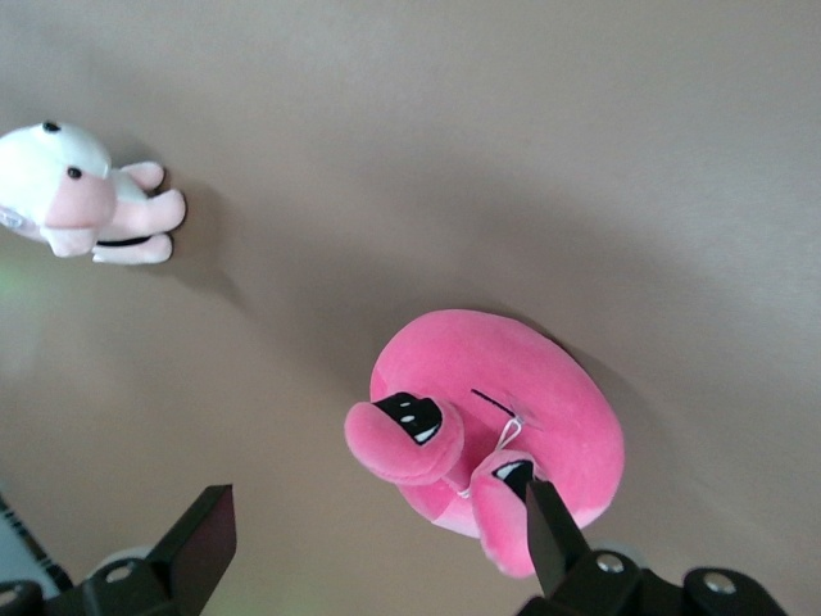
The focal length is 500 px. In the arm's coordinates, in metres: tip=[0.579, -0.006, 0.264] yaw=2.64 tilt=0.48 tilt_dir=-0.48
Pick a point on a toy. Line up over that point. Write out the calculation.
Toy: pixel (526, 410)
Going straight down, the gripper lands at: (512, 377)
Offset right in the picture ≈ 0.011 m
Offset up in the picture ≈ -0.017 m
Picture right, in the arm's axes = (cos(yaw), sin(yaw)) = (cos(2.64), sin(2.64)) = (-0.877, 0.481)
Picture up, in the arm's axes = (-sin(yaw), cos(yaw)) = (-0.481, -0.877)
Move = offset right × picture right + offset up × picture up = 0.011 × (-0.877, 0.481) + (-0.017) × (-0.481, -0.877) = (-0.001, 0.020) m
Goal = tip + move = (0.579, -0.006) + (-0.001, 0.020) = (0.578, 0.014) m
Length of the move = √((-0.001)² + 0.020²) = 0.02002 m
Lined up before moving (within 0.02 m)? 0.02002 ≥ 0.02, so no
